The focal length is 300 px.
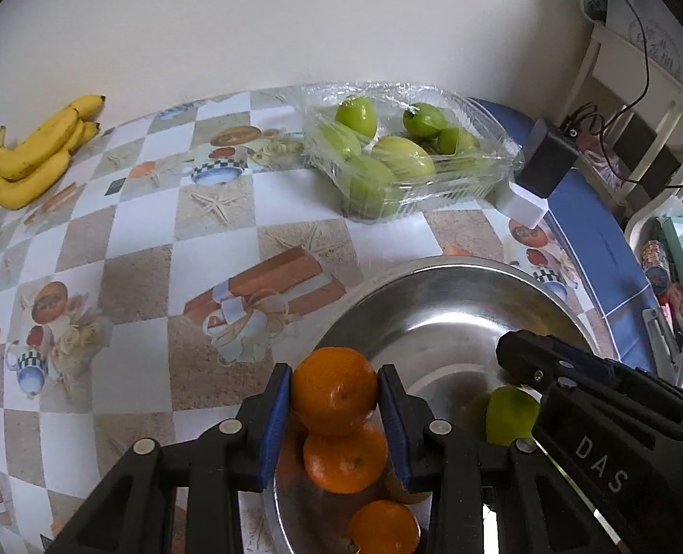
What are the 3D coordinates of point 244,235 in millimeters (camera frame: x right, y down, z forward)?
(-69, -30, 202)

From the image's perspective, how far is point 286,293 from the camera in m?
0.183

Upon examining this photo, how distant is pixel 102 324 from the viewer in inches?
6.12

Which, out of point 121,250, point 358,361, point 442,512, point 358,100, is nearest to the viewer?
point 442,512

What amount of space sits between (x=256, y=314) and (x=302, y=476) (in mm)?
98

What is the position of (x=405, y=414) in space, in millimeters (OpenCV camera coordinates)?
(20, 41, 80)

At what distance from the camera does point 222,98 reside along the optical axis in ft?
1.007

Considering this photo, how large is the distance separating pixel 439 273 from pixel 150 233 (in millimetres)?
214

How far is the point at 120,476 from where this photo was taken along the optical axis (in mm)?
43

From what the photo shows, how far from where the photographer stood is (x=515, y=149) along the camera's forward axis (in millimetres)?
222

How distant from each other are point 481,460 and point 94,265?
0.271 meters

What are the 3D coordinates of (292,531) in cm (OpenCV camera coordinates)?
(-2.1, 11.2, 9.2)

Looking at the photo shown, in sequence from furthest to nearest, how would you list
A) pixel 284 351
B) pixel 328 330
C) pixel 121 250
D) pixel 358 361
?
pixel 121 250, pixel 284 351, pixel 328 330, pixel 358 361

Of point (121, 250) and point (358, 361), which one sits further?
point (121, 250)

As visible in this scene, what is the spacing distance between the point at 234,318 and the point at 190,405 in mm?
60

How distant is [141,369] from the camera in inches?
5.74

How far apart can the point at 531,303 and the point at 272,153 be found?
0.249 m

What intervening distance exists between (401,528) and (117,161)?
1.326 feet

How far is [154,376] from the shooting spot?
0.477 feet

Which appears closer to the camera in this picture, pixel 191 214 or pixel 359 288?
pixel 359 288

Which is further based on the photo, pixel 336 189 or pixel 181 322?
pixel 336 189

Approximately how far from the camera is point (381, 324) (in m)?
0.165

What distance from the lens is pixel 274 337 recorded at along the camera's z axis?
0.168 metres
